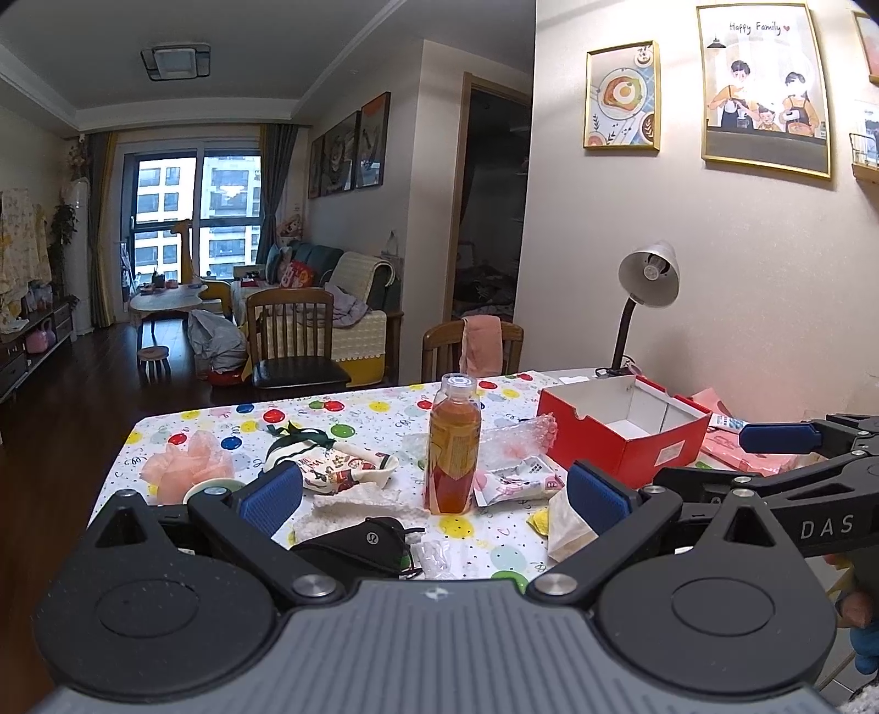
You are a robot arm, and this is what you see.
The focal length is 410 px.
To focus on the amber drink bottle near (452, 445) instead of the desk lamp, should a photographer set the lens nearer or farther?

Nearer

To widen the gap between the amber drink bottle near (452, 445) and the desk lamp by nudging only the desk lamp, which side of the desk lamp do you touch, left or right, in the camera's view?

Left

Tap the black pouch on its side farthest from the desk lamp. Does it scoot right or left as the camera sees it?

Right

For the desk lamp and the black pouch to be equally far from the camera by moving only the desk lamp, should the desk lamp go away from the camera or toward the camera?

Toward the camera

